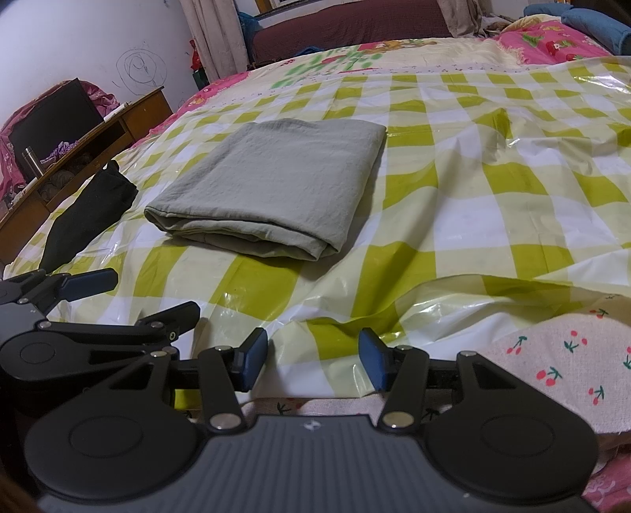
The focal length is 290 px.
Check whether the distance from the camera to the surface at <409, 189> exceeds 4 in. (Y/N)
Y
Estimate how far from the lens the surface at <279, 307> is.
Estimated at 0.199 m.
